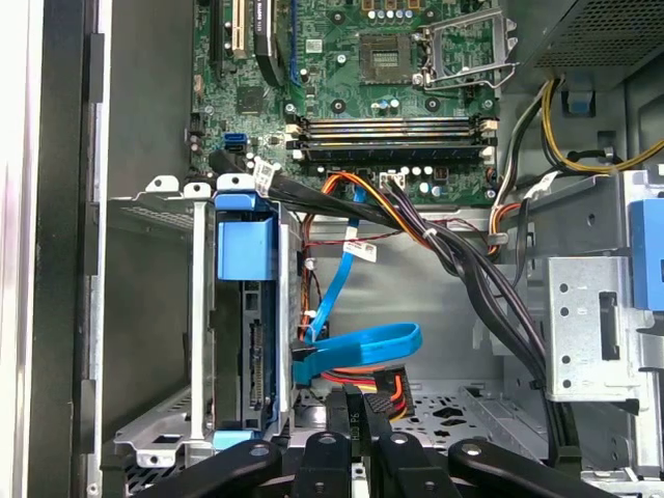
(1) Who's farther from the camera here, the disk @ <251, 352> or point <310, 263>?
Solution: point <310, 263>
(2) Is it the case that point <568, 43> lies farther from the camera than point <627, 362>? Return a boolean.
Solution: true
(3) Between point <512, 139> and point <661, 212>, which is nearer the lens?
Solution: point <661, 212>
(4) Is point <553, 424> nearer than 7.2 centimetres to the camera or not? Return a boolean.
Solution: false
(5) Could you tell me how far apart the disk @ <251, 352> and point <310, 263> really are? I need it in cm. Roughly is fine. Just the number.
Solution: 9
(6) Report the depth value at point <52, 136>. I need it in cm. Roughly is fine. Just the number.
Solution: 17
